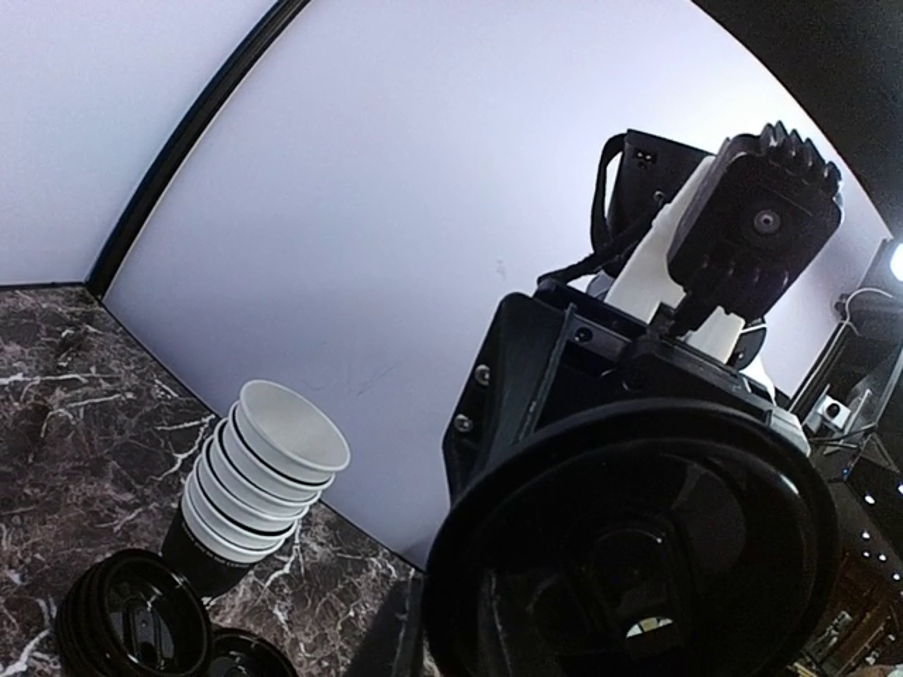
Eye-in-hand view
Q: in the gripper's own frame, how should the end effector translate to align with the round black plastic lid at (x=243, y=655) in inches?
Answer:
left: 6.3 inches, then down: 10.5 inches
